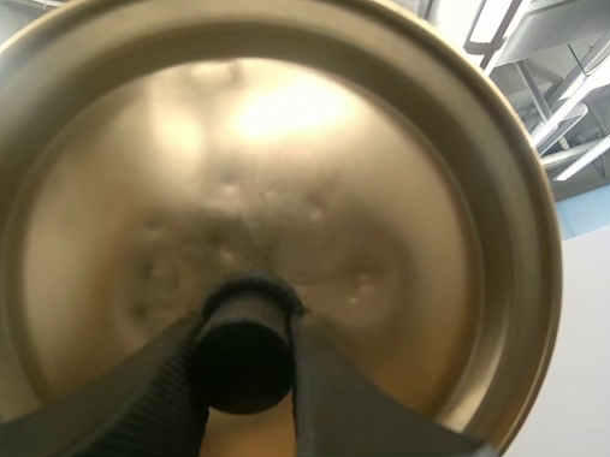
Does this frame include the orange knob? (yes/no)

no

